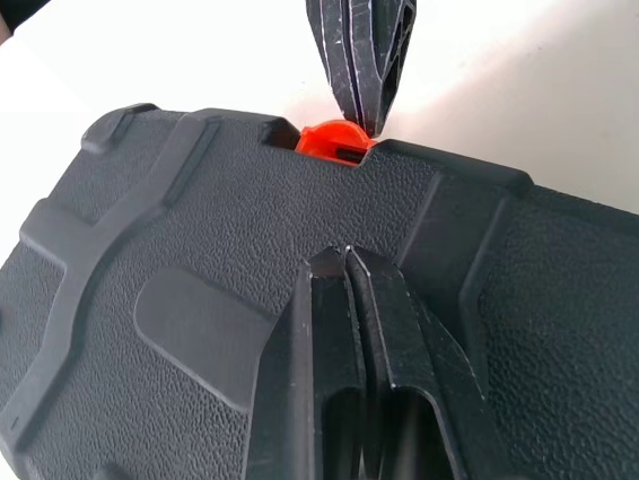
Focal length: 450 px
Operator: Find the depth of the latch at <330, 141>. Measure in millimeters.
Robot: 135 millimeters
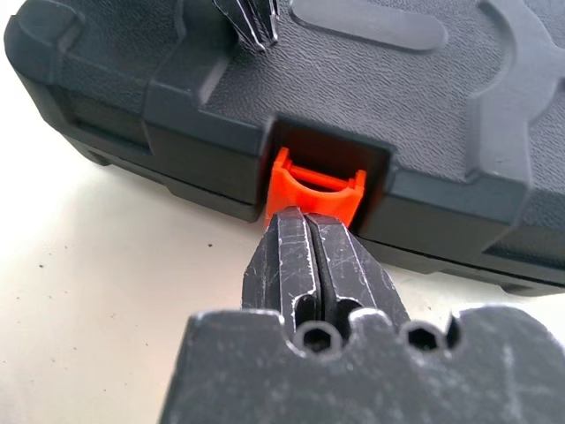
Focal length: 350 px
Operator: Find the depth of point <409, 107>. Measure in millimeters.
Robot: 102 millimeters
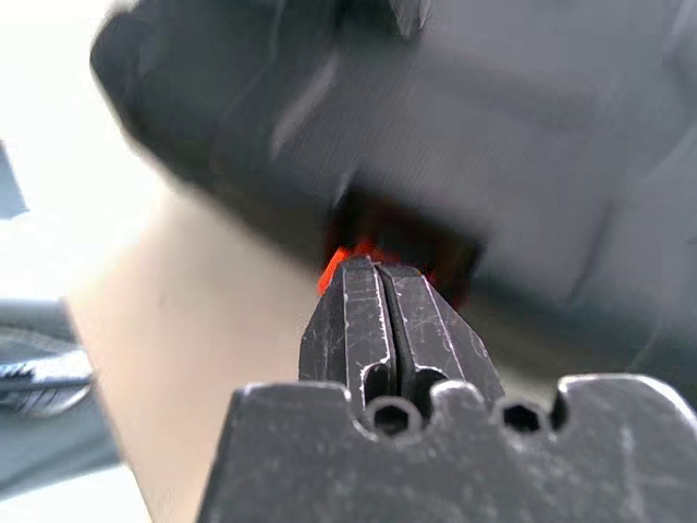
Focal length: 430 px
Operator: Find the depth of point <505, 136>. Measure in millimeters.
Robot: 105 millimeters
